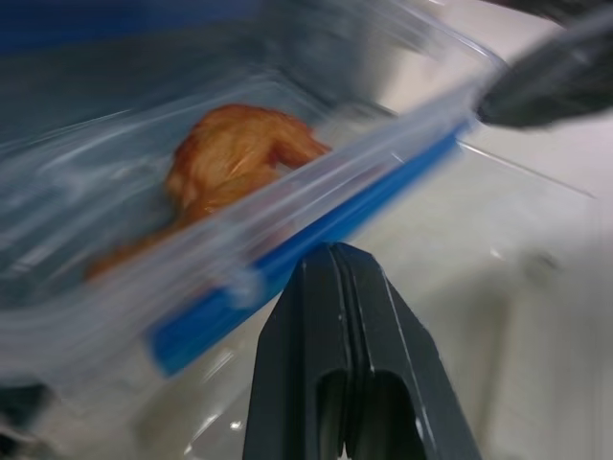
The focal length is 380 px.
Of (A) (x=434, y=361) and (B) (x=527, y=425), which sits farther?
(B) (x=527, y=425)

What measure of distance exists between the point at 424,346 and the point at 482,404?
125 mm

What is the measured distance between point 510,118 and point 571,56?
24 millimetres

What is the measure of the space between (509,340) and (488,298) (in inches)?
0.91

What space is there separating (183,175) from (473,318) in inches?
5.96

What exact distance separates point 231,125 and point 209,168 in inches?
1.08

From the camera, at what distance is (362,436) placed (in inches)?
2.46

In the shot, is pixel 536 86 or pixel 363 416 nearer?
pixel 363 416

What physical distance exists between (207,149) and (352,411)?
0.406 feet

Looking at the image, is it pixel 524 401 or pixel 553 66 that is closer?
pixel 553 66

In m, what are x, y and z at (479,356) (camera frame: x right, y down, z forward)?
(0.080, 0.058, 0.174)

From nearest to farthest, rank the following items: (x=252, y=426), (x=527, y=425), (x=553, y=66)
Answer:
(x=252, y=426) < (x=553, y=66) < (x=527, y=425)

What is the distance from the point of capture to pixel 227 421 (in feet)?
0.473

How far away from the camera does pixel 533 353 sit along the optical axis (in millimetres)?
178

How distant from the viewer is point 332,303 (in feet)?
0.221

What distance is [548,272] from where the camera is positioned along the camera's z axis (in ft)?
0.685

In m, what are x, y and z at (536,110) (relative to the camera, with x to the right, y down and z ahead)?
(0.073, -0.039, 0.119)

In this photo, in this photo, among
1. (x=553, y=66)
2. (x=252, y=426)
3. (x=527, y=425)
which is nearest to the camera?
(x=252, y=426)

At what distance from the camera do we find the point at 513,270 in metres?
0.207

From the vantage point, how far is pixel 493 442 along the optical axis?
15.1cm

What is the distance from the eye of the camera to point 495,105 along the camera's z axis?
12.8 cm

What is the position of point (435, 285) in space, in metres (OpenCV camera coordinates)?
(0.067, 0.028, 0.195)

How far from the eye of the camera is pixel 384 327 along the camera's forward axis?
64mm
